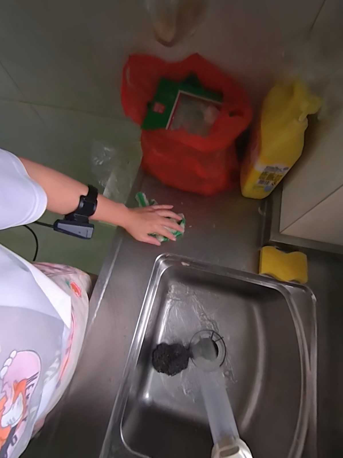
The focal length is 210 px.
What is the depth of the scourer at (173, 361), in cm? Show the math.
Edge pixels: (151, 356), (190, 356)
Physical size ≈ 11.6 cm
Apparent size = 190 - 151 = 39 px
Distance from the camera = focal length · physical size / apparent size = 210 · 11.6 / 39 = 62.5 cm
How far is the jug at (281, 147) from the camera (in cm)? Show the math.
Edge pixels: (300, 81), (252, 198)
Physical size ≈ 29.4 cm
Apparent size = √((300 - 252)² + (198 - 81)²) = 126 px
Distance from the camera = focal length · physical size / apparent size = 210 · 29.4 / 126 = 49.0 cm
